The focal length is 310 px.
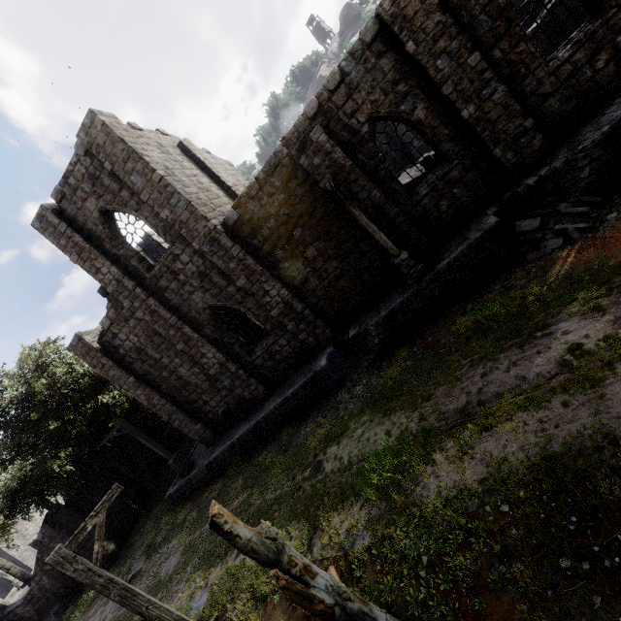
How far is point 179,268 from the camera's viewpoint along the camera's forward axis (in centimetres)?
1373

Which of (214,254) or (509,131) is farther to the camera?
(214,254)

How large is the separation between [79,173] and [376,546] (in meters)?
16.3

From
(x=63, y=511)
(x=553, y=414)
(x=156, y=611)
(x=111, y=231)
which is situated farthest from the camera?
(x=63, y=511)

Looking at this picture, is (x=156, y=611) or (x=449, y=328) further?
(x=449, y=328)

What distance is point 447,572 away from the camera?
5230 millimetres

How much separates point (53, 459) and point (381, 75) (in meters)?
23.5

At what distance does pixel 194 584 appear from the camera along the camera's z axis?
10312 millimetres

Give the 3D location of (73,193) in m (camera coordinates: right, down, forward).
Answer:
(-9.96, -4.91, 13.03)

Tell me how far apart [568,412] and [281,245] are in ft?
33.9

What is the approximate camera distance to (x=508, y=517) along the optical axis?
5145 mm

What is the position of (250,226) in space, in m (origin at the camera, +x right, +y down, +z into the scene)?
(-2.43, -3.42, 12.66)

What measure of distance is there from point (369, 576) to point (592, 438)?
4.84m

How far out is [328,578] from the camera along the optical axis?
4.81 m

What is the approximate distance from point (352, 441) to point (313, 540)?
9.02 ft

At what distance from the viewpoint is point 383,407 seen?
9578mm

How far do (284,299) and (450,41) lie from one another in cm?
1016

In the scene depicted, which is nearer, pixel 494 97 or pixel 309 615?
pixel 309 615

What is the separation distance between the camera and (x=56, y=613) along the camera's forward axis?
19.2 metres

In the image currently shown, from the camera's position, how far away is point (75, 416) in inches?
717

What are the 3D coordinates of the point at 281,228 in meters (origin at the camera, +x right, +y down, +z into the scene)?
(-1.16, -3.31, 12.54)

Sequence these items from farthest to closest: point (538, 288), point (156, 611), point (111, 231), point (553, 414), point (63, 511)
point (63, 511) > point (111, 231) > point (538, 288) > point (156, 611) > point (553, 414)

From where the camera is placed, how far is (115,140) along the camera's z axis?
11.7m
